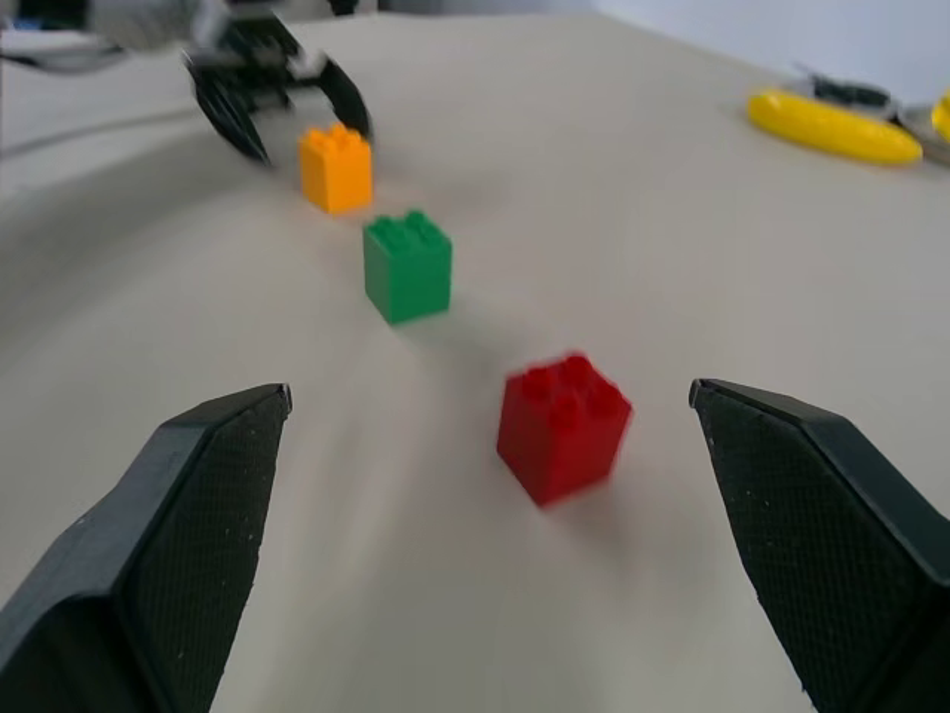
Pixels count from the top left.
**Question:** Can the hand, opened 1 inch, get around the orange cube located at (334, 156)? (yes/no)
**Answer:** no

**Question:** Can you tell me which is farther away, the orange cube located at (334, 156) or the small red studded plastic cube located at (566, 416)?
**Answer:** It's the orange cube.

